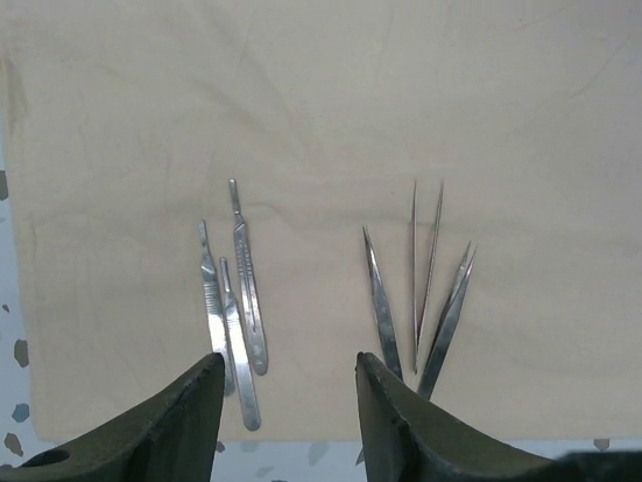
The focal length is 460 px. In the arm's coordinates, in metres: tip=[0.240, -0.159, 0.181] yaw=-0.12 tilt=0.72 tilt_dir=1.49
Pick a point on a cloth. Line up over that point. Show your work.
Cloth: at (540, 104)
Spot straight below the gripper: (309, 290)
Gap right in the image ≈ 0.150 m
Gap up in the image ≈ 0.125 m
Image right, in the arm's axes = (cos(yaw), sin(yaw)) = (cos(-0.12), sin(-0.12)) = (0.993, -0.120)
Image up, in the arm's axes = (-sin(yaw), cos(yaw)) = (0.120, 0.993)
Move = gap right × image right + gap up × image up = 0.150 × (0.993, -0.120) + 0.125 × (0.120, 0.993) = (0.164, 0.106) m
Target = tip + move = (0.240, -0.159) + (0.164, 0.106) = (0.404, -0.053) m
Length of the move = √(0.164² + 0.106²) = 0.195 m
Lined up already (within 0.02 m)? 0.195 ≥ 0.02, so no
